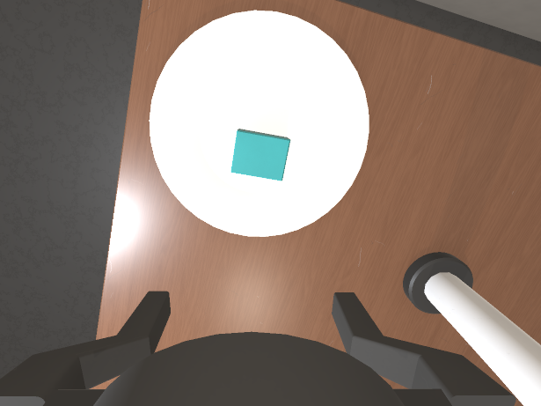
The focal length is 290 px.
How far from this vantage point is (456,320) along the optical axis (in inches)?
13.76

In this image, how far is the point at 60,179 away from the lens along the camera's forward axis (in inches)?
42.74

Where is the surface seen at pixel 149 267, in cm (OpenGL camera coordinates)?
(-17.3, -9.1, -40.9)

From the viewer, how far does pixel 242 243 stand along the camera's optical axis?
1.329ft

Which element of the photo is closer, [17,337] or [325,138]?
[325,138]

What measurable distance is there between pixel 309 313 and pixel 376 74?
33.9cm

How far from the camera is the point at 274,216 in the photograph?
38.2 centimetres

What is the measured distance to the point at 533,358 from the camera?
0.265m

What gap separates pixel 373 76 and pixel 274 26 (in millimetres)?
130

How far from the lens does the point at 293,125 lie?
35.9 centimetres

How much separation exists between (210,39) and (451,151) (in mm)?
325

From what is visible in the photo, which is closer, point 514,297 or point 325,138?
point 325,138

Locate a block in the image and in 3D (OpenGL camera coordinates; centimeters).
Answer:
(259, 154), at (-1.3, 5.4, -32.8)

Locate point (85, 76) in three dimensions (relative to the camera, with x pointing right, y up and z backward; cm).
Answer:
(-64.2, 43.9, -99.0)

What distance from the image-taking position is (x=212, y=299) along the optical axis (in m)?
0.429

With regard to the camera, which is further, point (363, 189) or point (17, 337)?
point (17, 337)

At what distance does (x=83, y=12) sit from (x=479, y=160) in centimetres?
118.7

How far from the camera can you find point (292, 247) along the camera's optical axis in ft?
1.347

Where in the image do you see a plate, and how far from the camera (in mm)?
(263, 95), 348 mm
